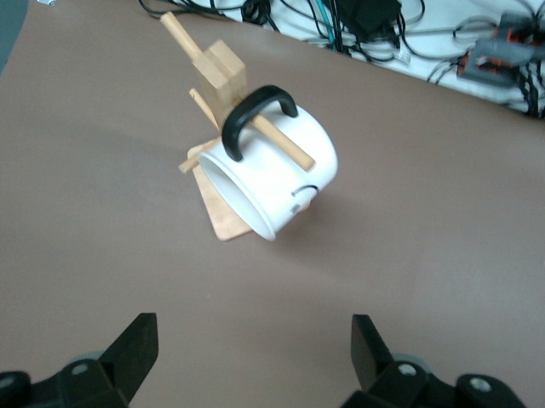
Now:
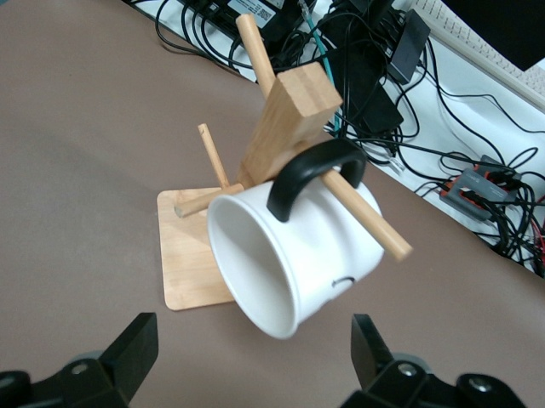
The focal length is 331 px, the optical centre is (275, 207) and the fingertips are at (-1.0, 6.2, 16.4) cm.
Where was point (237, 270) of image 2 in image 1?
[240, 202]
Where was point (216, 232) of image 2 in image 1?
[214, 178]
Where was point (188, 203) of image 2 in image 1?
[188, 161]
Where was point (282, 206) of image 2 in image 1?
[231, 150]
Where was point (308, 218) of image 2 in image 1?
[258, 153]
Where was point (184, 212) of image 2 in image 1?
[185, 169]
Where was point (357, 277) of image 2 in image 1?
[320, 184]
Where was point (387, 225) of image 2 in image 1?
[296, 148]
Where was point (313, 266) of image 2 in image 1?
[270, 186]
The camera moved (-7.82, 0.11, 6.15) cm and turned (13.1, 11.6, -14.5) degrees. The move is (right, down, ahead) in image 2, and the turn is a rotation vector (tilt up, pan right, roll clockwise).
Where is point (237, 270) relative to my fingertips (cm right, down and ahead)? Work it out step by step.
Match in image 1: (240, 202)
Lens distortion: small
Corrected for the turn = (240, 202) rotated by (-13.1, -11.6, 14.5) degrees = (161, 261)
Shift in x = 161 − 237 = -76 px
Pixels from centre = 161 − 275 = -114 px
Depth = (focal length × move right − pixels from centre × move ahead) / shift = (331 × (-7.82) − (-114) × 6.15) / (-76) = (-2588.42 − (-701.1)) / (-76) = -1887.32 / (-76) = 24.8 cm
Right of the camera = (x − centre x) × depth / focal length = (237 − 275) × 24.8 / 331 = -2.8 cm
Down from the camera = (y − centre y) × depth / focal length = (270 − 207) × 24.8 / 331 = 4.7 cm
Offset = (right, down, depth) − fingertips = (-2.8, 4.7, 24.8) − (-1.0, 6.2, 16.4) = (-1.8, -1.5, 8.4) cm
Between the fingers? no
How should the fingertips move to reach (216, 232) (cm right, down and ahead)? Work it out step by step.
Match in image 1: (214, 178)
Lens distortion: small
Corrected for the turn = (214, 178) rotated by (-13.1, -11.6, 14.5) degrees = (142, 230)
Shift in x = 142 − 216 = -74 px
Pixels from centre = 142 − 275 = -133 px
Depth = (focal length × move right − pixels from centre × move ahead) / shift = (331 × (-7.82) − (-133) × 6.15) / (-74) = (-2588.42 − (-817.95)) / (-74) = -1770.47 / (-74) = 23.9 cm
Right of the camera = (x − centre x) × depth / focal length = (216 − 275) × 23.9 / 331 = -4.3 cm
Down from the camera = (y − centre y) × depth / focal length = (232 − 207) × 23.9 / 331 = 1.8 cm
Offset = (right, down, depth) − fingertips = (-4.3, 1.8, 23.9) − (-1.0, 6.2, 16.4) = (-3.3, -4.4, 7.5) cm
Between the fingers? no
